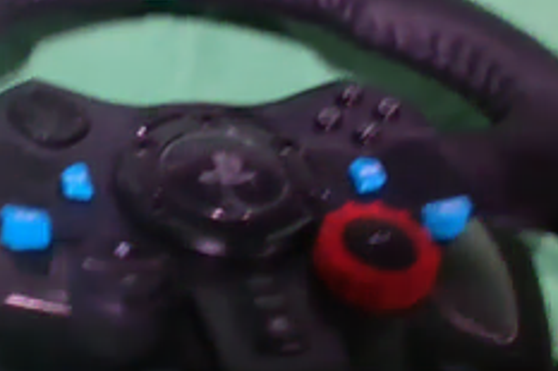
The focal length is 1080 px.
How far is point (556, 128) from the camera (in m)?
0.354
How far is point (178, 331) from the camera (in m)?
0.306
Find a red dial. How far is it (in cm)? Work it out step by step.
Position in the image: (374, 252)
Endpoints: (319, 237), (434, 279)
Span in pixels = sqrt((434 - 319)**2 + (279 - 237)**2) = 122 px
True span ~ 3.4 cm
Distance = focal length * true span / span in pixels = 1080 * 3.4 / 122 = 30.1 cm
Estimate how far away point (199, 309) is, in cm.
30.3
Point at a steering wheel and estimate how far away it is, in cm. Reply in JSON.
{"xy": [87, 245], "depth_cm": 31.2}
